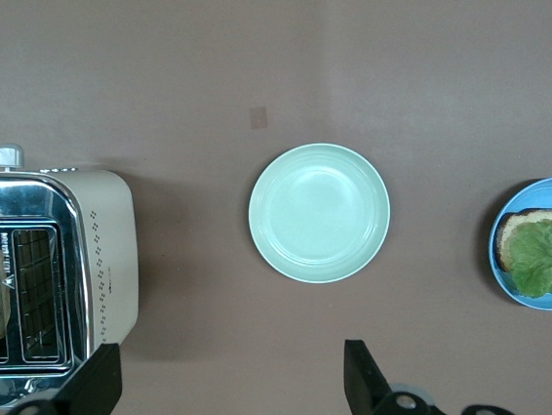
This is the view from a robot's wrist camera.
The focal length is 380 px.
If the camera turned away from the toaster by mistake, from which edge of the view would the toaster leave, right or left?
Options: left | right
left
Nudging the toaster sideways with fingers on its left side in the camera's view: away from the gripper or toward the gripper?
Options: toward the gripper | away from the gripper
toward the gripper
